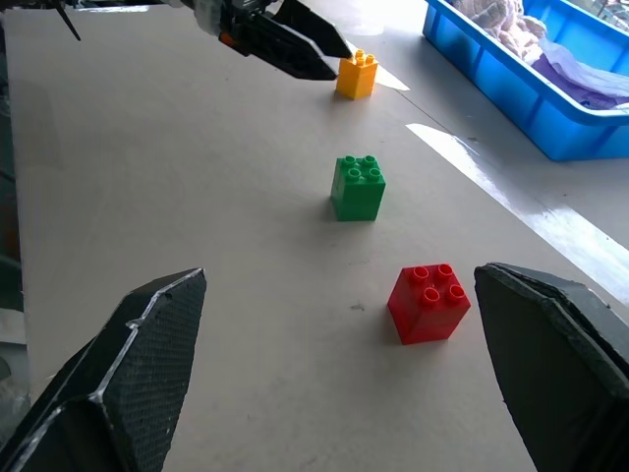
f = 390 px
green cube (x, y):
(358,186)
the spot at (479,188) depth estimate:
33.9 cm
